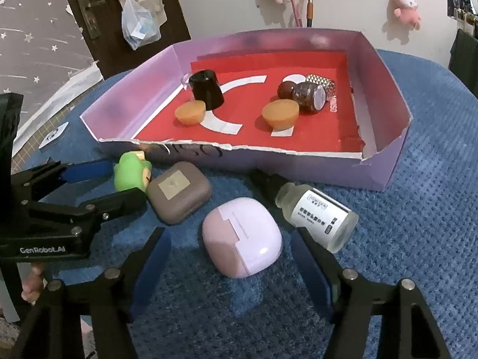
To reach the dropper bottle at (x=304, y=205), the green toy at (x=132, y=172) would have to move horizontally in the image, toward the right.
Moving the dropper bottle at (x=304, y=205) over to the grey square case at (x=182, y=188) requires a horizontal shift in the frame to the left.
